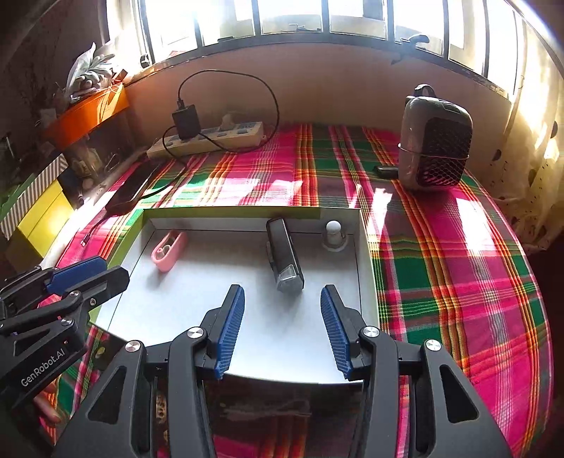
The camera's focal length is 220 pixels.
Prompt: Tell me the distance from the viewpoint to pixel (322, 330).
Response: 6.1 in.

Prompt: What's the z-distance of pixel (265, 243) from the camera?
Response: 8.5 in.

Prompt: Pixel (220, 325) is how far from pixel (142, 143)?
Response: 25.3 in.

Prompt: Which is more close to camera, pixel (220, 325) or pixel (142, 143)?
Response: Pixel (220, 325).

Prompt: As seen in the photo, which lies farther from the camera: pixel (204, 267) or pixel (128, 159)?
Response: Pixel (128, 159).

Prompt: How far away from the viewer does pixel (343, 172) sit?
Response: 11.6 in.

